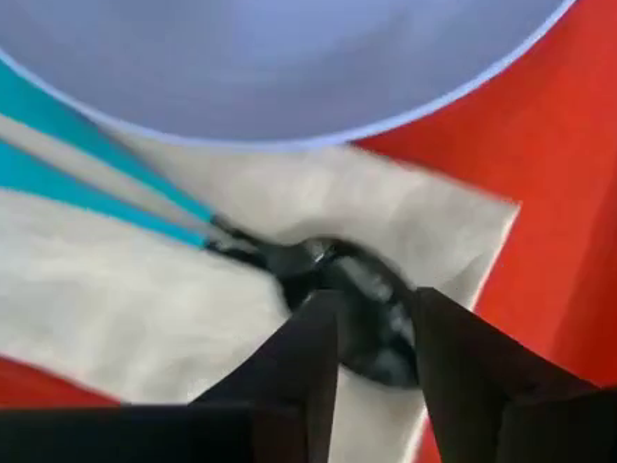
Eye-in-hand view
<question>closer one? the spot at pixel (121, 125) / the napkin @ (41, 279)</question>
<answer>The spot at pixel (121, 125).</answer>
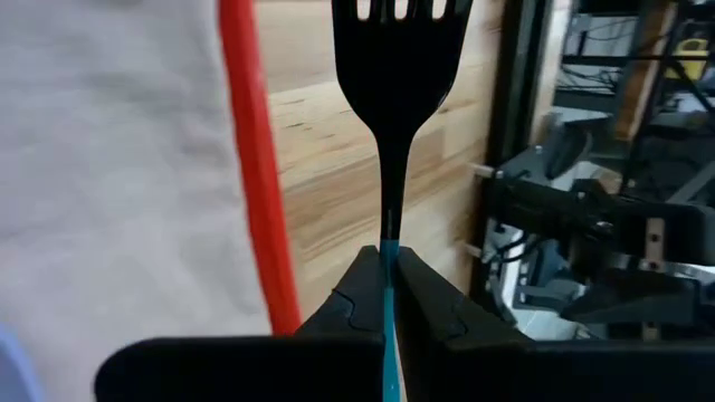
<question>closer one? the spot at pixel (18, 78) / the fork @ (393, 91)</question>
<answer>The fork @ (393, 91).</answer>
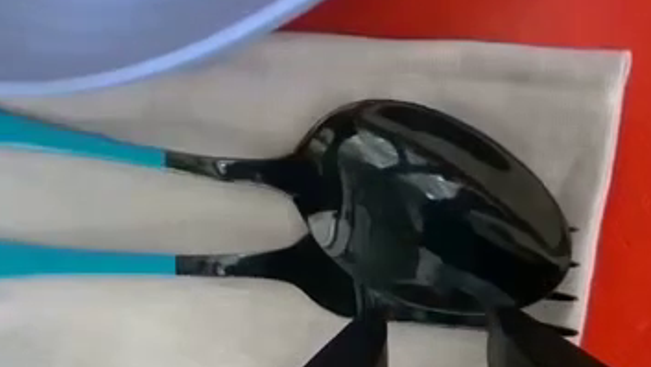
<question>closer one? the teal-handled spoon @ (441, 200) / the spot at pixel (87, 35)</question>
<answer>The teal-handled spoon @ (441, 200).</answer>
